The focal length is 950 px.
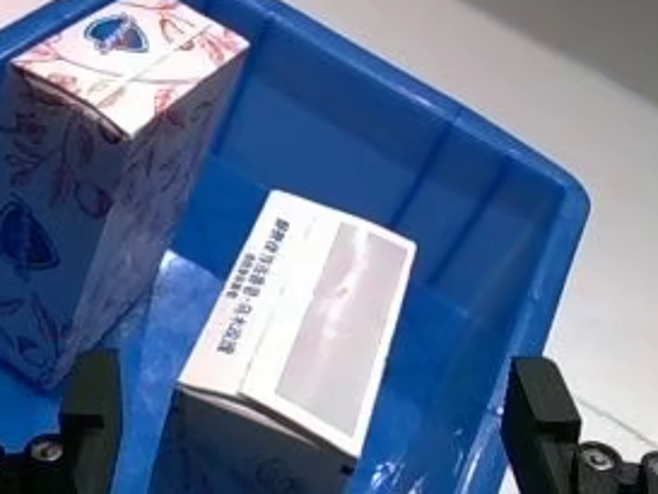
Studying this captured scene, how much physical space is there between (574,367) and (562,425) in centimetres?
22.2

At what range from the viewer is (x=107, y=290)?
0.871 feet

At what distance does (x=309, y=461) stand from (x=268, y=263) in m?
0.042

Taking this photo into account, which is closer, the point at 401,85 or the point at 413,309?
the point at 401,85

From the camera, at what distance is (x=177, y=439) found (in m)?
0.181

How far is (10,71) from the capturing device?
212 mm

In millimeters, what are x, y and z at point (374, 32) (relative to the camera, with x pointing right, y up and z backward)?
(25, 116, -506)

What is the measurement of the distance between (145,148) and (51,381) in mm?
83

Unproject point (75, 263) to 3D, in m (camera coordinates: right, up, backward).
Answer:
(-0.064, -0.004, -0.237)

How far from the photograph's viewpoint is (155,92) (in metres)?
0.223

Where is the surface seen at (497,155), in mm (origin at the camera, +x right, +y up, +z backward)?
(57, 32, -328)

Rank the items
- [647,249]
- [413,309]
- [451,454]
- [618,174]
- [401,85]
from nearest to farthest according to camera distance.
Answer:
[451,454], [401,85], [413,309], [647,249], [618,174]

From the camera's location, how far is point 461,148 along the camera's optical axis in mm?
331

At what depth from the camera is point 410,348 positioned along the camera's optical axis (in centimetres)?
33.9

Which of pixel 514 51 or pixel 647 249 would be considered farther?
pixel 514 51

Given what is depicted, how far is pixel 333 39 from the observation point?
13.21 inches

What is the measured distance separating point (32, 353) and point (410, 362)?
13.1 centimetres

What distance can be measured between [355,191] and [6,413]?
151mm

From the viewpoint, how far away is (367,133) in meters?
0.341

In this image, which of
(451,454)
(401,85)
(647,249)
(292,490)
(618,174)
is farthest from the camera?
(618,174)

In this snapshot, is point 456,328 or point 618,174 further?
point 618,174

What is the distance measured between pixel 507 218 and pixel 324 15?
207mm

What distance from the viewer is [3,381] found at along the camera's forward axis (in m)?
0.269
